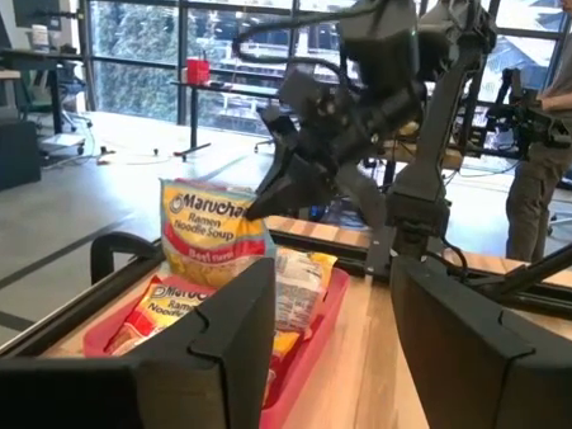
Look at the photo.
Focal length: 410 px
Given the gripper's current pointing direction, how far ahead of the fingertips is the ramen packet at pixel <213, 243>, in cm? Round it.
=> ~27 cm
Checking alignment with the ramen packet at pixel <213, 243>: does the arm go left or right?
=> Left
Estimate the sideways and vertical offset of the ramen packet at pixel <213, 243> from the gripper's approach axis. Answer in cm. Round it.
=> Left 10 cm, then down 12 cm
